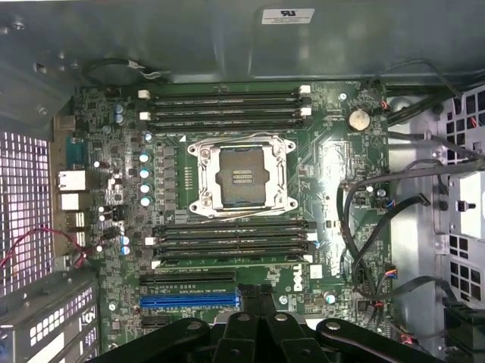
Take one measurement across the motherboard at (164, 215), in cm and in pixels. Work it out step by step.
Actual size ≈ 24.9 cm
Edges: (71, 219), (336, 210)
Size in the image = sqrt((336 - 71)^2 + (219 - 210)^2) = 265 px
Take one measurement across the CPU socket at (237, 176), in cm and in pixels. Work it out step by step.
Actual size ≈ 8.3 cm
Edges: (199, 178), (286, 174)
Size in the image = sqrt((286 - 199)^2 + (178 - 174)^2) = 87 px
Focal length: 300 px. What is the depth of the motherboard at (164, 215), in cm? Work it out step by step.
Distance = focal length * actual size / size in the image = 300 * 24.9 / 265 = 28.2 cm
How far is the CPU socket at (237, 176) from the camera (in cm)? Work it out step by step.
Distance = focal length * actual size / size in the image = 300 * 8.3 / 87 = 28.6 cm
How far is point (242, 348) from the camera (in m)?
0.09
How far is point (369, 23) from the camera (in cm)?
18.7
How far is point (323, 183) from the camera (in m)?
0.29
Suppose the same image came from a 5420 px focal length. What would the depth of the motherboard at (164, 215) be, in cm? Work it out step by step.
Distance = focal length * actual size / size in the image = 5420 * 24.9 / 265 = 509.3 cm
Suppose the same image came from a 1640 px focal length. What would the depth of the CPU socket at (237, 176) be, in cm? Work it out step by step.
Distance = focal length * actual size / size in the image = 1640 * 8.3 / 87 = 156.5 cm
